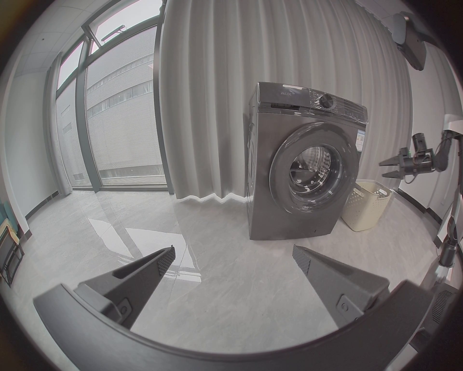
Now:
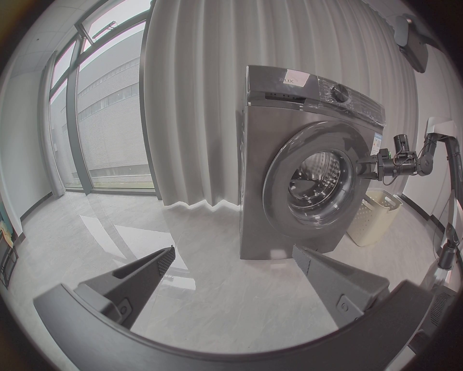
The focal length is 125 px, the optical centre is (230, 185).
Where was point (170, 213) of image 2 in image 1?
[182, 205]
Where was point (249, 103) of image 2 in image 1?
[259, 111]
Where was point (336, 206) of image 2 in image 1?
[330, 192]
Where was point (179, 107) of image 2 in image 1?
[193, 110]
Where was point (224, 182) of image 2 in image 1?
[232, 176]
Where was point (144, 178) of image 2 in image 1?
[155, 175]
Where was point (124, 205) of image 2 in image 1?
[136, 200]
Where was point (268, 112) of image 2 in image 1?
[273, 117]
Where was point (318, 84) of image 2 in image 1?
[309, 95]
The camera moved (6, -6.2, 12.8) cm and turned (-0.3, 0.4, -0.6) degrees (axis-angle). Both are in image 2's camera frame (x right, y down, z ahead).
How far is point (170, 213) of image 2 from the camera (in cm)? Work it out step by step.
Same point in image 1: (182, 205)
Lens distortion: too large to triangulate
Estimated depth ≈ 101.7 cm
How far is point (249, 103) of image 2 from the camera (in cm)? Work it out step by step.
Same point in image 1: (259, 111)
Lens distortion: too large to triangulate
Estimated depth ≈ 30.9 cm
